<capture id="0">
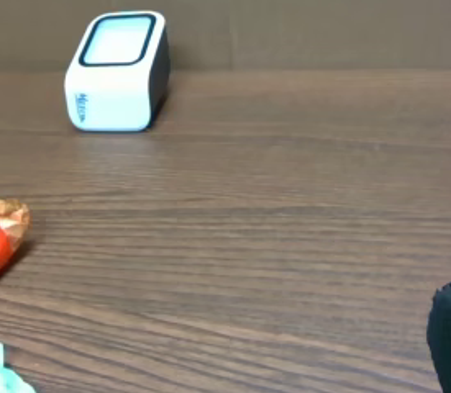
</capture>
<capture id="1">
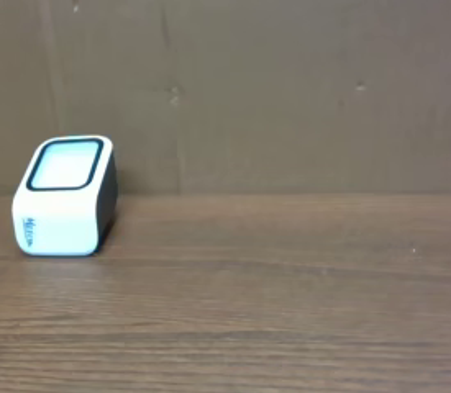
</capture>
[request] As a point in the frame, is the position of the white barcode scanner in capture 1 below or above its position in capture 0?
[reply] Below.
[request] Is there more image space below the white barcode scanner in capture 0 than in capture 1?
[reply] Yes.
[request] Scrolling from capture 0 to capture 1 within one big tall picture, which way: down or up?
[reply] Up.
